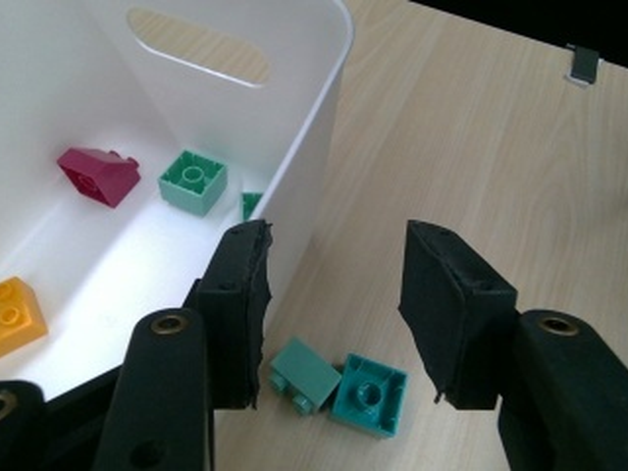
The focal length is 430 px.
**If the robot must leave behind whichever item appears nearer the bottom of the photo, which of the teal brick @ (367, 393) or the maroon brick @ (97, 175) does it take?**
the maroon brick

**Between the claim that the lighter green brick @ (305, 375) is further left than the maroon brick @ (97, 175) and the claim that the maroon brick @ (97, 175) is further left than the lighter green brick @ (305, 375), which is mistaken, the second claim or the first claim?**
the first claim

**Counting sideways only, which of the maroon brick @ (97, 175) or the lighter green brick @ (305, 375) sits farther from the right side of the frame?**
the maroon brick

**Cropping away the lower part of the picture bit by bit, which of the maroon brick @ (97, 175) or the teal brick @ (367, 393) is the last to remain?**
the maroon brick

